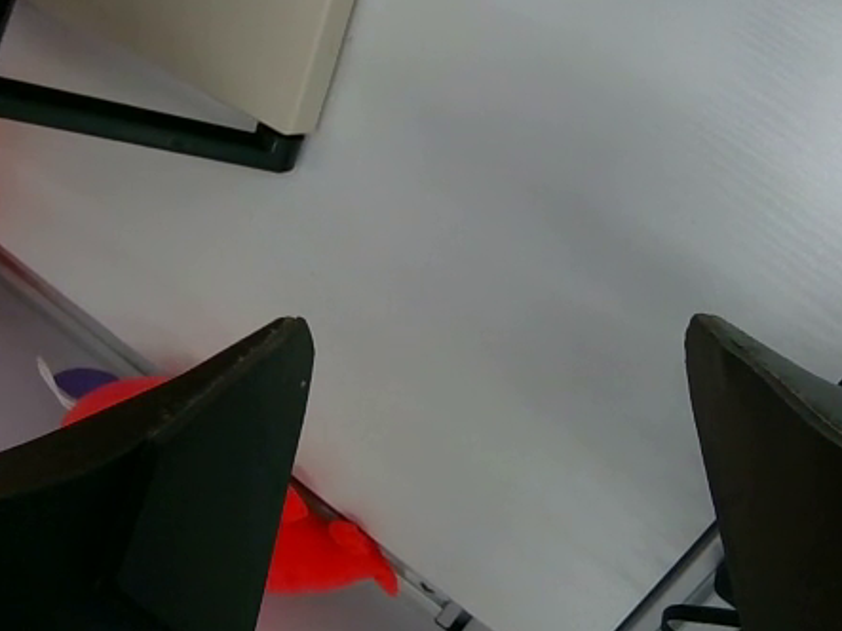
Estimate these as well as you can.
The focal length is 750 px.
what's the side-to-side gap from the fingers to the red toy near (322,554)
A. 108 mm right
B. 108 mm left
B.
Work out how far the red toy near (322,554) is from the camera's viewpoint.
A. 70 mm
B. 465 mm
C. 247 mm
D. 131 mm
B.
